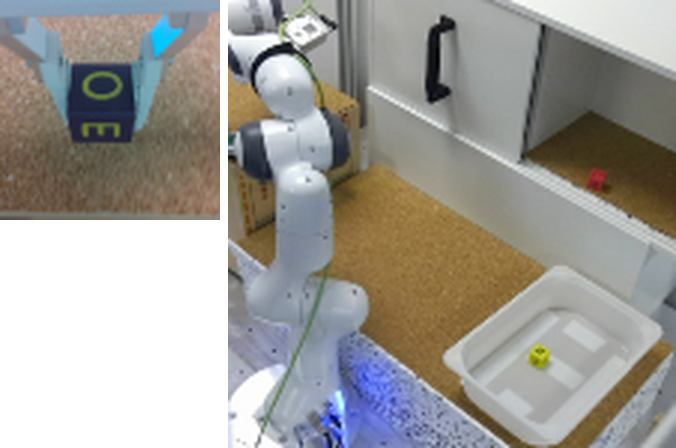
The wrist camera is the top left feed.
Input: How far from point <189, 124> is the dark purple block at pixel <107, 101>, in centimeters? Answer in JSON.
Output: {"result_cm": 10.2}
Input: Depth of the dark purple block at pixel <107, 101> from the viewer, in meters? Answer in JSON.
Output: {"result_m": 0.165}
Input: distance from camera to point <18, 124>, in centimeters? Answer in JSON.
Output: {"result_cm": 24.2}
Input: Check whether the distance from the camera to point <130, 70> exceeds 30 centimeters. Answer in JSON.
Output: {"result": false}
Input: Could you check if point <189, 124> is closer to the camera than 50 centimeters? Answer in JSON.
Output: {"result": true}
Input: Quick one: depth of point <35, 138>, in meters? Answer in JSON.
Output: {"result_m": 0.236}
